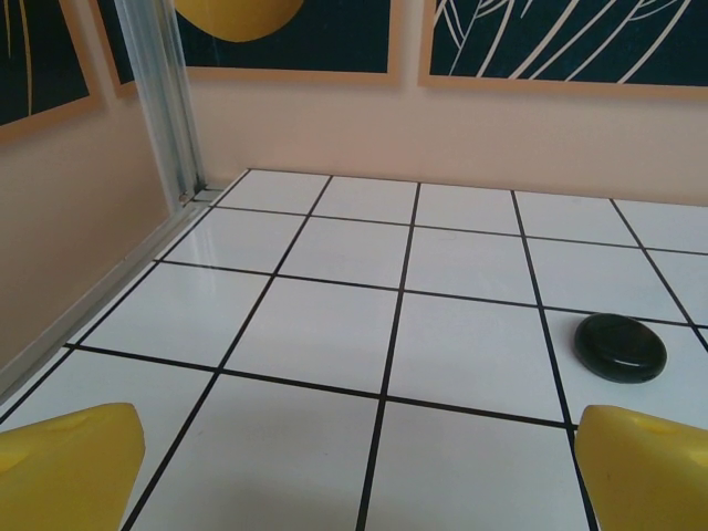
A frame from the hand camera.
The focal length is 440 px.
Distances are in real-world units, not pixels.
Operator: Please compute the straight-line distance between the point at (579, 118) and the point at (80, 388). Round it.
Robot: 19 inches.
Operator: Depth estimate for the point at (80, 388), please. Round it.
Robot: 10 inches.
Operator: Depth reading at the point at (428, 300)? Round it.
Robot: 12 inches.
Operator: Which is the far one, the point at (579, 118) or the point at (635, 472)?
Robot: The point at (579, 118).
